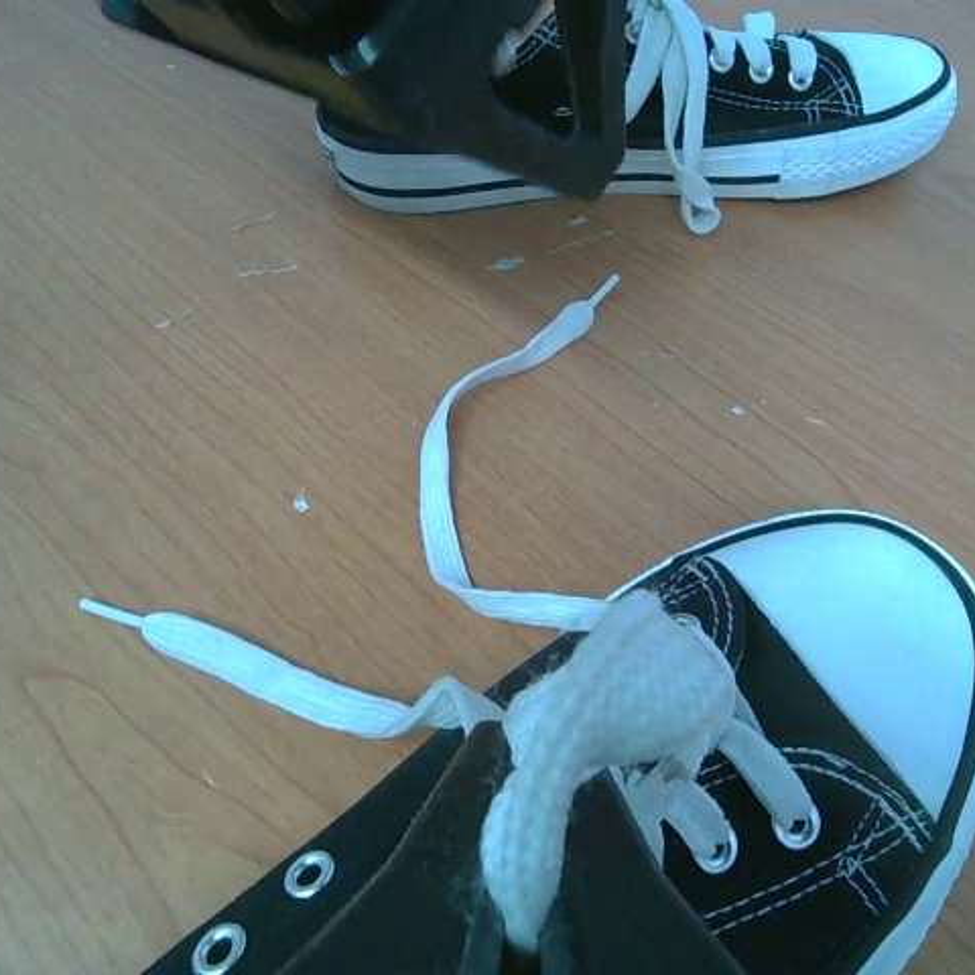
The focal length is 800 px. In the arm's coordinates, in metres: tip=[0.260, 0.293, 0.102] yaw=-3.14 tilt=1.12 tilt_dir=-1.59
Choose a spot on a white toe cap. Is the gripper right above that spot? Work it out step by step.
White toe cap: pixel (896, 70)
Where the gripper would land: (533, 767)
Gap right in the picture: about 0.138 m
Gap up in the picture: about 0.287 m
Picture right, in the arm's axes = (cos(yaw), sin(yaw)) = (cos(-3.14), sin(-3.14)) = (-1.000, -0.002)
Picture up, in the arm's axes = (-sin(yaw), cos(yaw)) = (0.002, -1.000)
Move = gap right * picture right + gap up * picture up = 0.138 * (-1.000, -0.002) + 0.287 * (0.002, -1.000) = (-0.137, -0.287) m
Target = tip + move = (0.260, 0.293) + (-0.137, -0.287) = (0.123, 0.006) m
Length of the move = sqrt((-0.137)^2 + (-0.287)^2) = 0.318 m
Lined up (within 0.02 m)? 0.318 >= 0.02, so no
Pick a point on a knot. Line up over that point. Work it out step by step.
Knot: pixel (642, 691)
Where the gripper would land: (533, 767)
Gap right in the picture: about 0.012 m
Gap up in the picture: about 0.006 m
Picture right, in the arm's axes = (cos(yaw), sin(yaw)) = (cos(-3.14), sin(-3.14)) = (-1.000, -0.002)
Picture up, in the arm's axes = (-sin(yaw), cos(yaw)) = (0.002, -1.000)
Move = gap right * picture right + gap up * picture up = 0.012 * (-1.000, -0.002) + 0.006 * (0.002, -1.000) = (-0.012, -0.006) m
Target = tip + move = (0.260, 0.293) + (-0.012, -0.006) = (0.248, 0.287) m
Length of the move = sqrt((-0.012)^2 + (-0.006)^2) = 0.013 m
Lined up before the move (within 0.02 m)? 0.013 < 0.02, so yes
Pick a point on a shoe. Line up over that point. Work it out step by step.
Shoe: pixel (752, 112)
Where the gripper would land: (533, 767)
Gap right in the picture: about 0.080 m
Gap up in the picture: about 0.263 m
Picture right, in the arm's axes = (cos(yaw), sin(yaw)) = (cos(-3.14), sin(-3.14)) = (-1.000, -0.002)
Picture up, in the arm's axes = (-sin(yaw), cos(yaw)) = (0.002, -1.000)
Move = gap right * picture right + gap up * picture up = 0.080 * (-1.000, -0.002) + 0.263 * (0.002, -1.000) = (-0.079, -0.263) m
Target = tip + move = (0.260, 0.293) + (-0.079, -0.263) = (0.181, 0.030) m
Length of the move = sqrt((-0.079)^2 + (-0.263)^2) = 0.275 m
Lined up before the move (within 0.02 m)? 0.275 >= 0.02, so no
